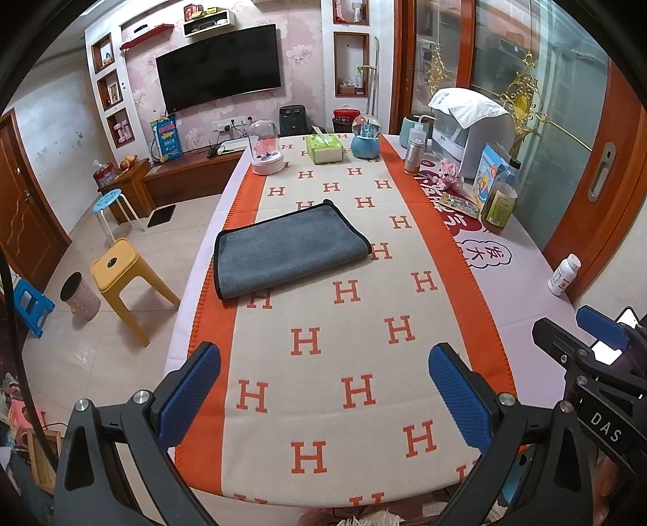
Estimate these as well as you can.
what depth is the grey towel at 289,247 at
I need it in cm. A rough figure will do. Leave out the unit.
48

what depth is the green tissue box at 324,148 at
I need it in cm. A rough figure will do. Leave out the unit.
70

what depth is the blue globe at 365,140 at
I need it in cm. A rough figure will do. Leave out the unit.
72

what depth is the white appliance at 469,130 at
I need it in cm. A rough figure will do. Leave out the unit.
55

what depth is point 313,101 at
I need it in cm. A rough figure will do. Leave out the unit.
179

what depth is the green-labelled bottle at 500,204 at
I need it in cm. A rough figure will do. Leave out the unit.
47

